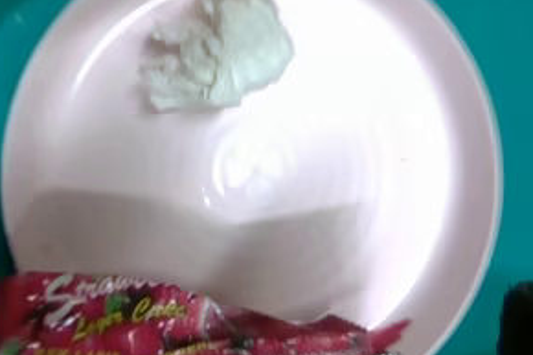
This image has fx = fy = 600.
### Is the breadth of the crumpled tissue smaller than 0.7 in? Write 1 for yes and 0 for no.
0

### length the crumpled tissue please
2.3 in.

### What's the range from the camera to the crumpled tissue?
9.0 in.

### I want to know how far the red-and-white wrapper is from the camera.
7.5 in.

